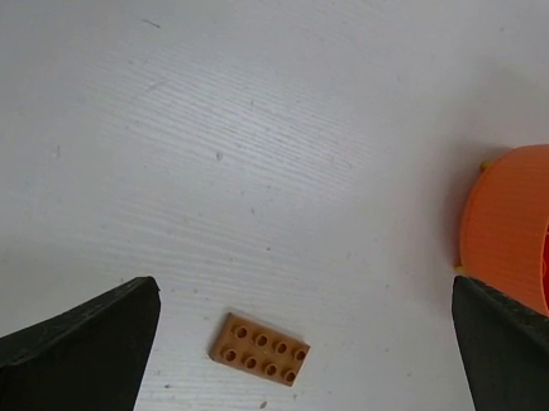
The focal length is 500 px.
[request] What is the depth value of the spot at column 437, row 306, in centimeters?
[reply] 39.7 centimeters
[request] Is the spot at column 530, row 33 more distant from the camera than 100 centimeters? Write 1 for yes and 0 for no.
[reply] 0
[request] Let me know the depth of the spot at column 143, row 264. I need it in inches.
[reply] 11.8 inches
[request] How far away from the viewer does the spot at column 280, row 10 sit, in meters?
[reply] 0.320 meters
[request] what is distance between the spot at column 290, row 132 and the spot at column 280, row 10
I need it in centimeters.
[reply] 7.6 centimeters
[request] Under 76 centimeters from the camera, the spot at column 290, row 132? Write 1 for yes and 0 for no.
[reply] 1
